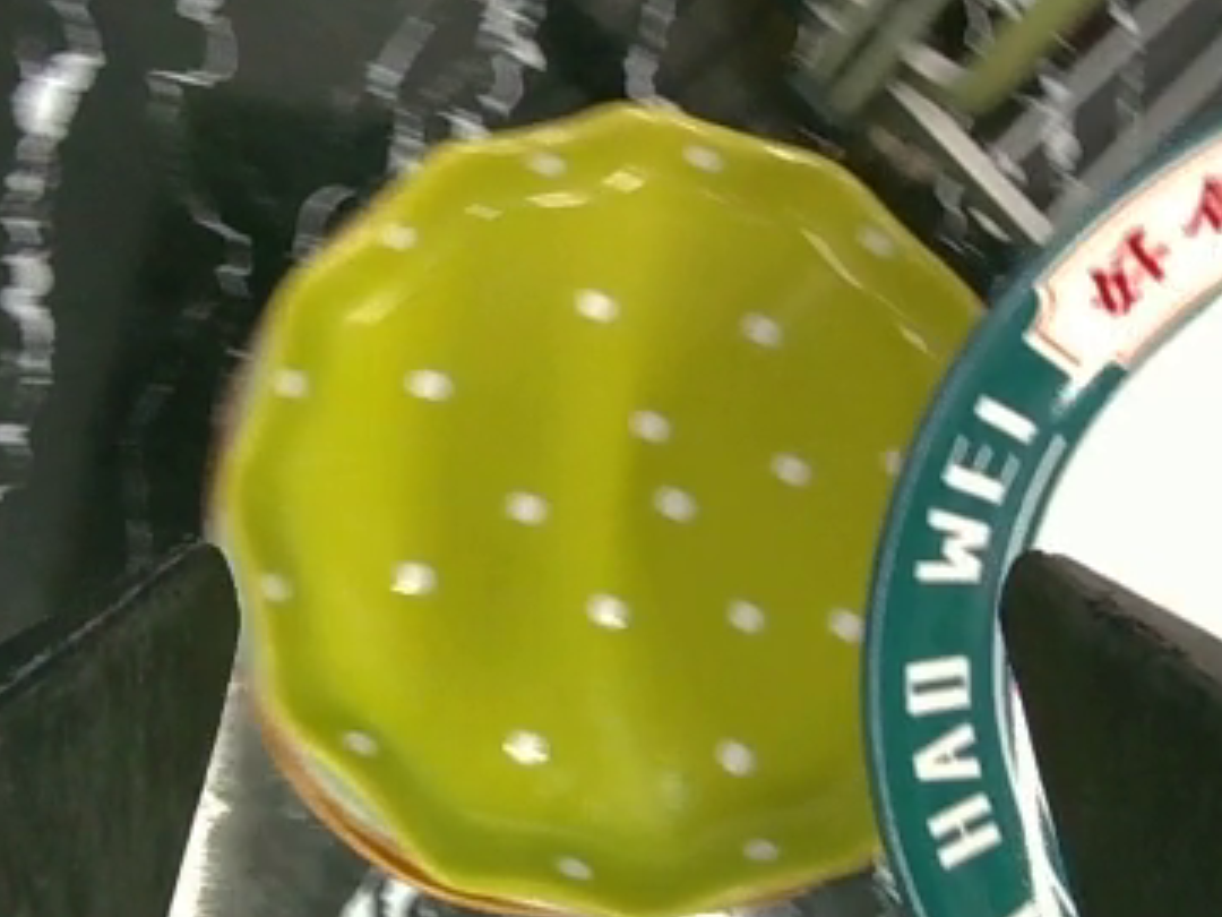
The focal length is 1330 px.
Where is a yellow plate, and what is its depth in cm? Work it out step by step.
Location: (578, 412)
Edges: (500, 903), (651, 109)
Size in the image = √((651 − 500)² + (903 − 109)²) = 808 px
Actual size ≈ 19.2 cm
Depth = focal length × actual size / size in the image = 1330 × 19.2 / 808 = 31.6 cm
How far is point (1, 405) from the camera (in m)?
0.356
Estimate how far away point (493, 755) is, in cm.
31.0
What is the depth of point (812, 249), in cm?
34.1
